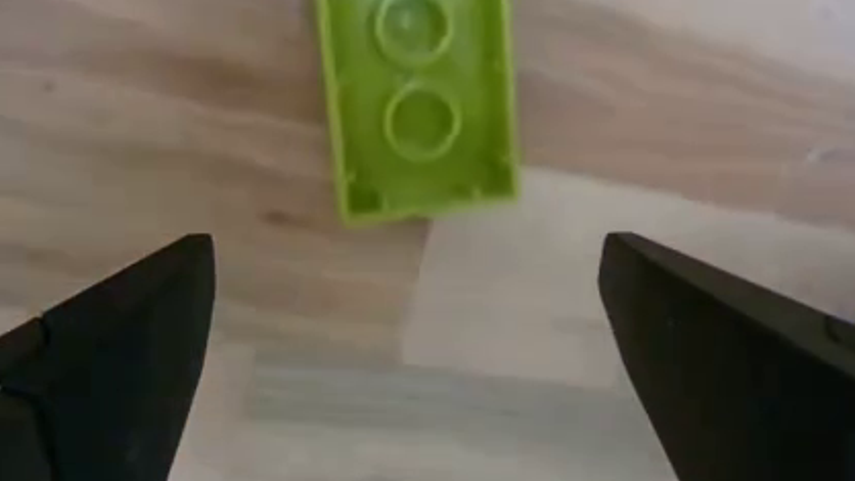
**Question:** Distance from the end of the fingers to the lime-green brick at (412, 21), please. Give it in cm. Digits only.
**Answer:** 4.1

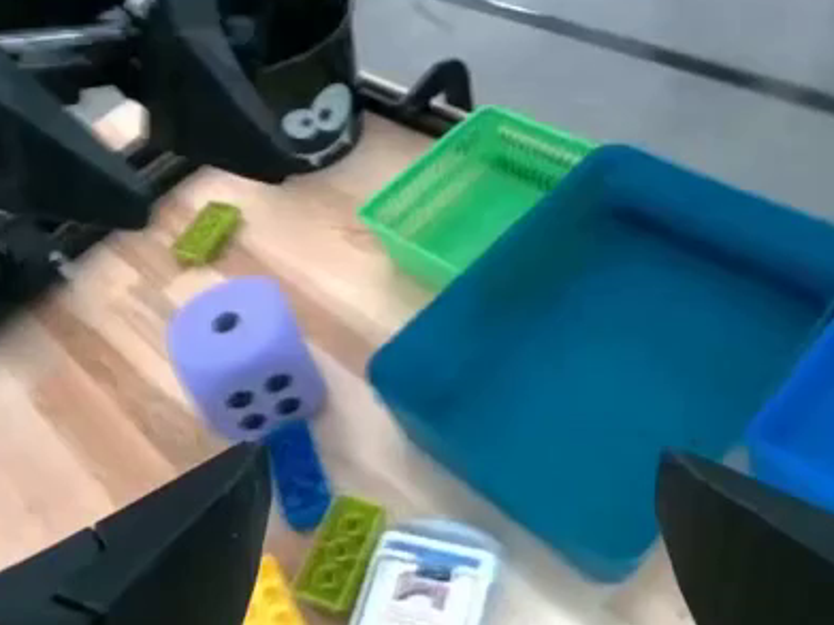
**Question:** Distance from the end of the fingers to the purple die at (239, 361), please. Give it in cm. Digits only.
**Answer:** 32.1

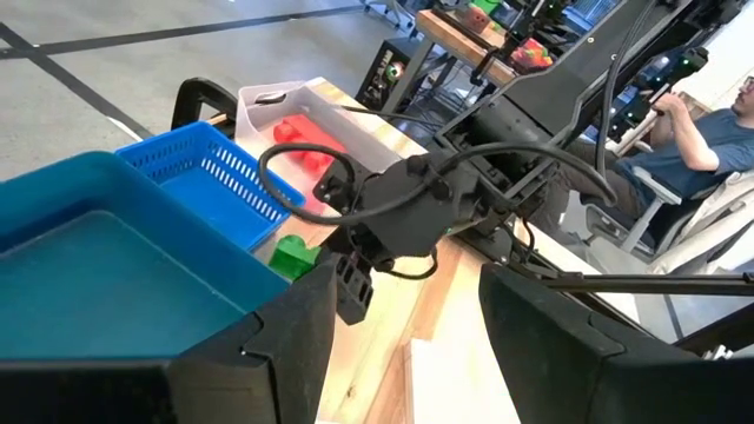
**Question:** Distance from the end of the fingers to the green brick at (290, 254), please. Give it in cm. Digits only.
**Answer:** 30.5

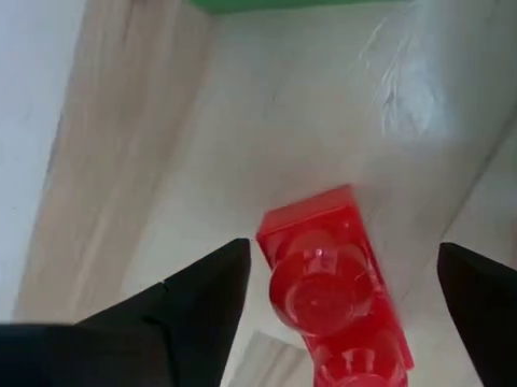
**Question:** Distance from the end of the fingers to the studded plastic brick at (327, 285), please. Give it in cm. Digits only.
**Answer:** 1.8

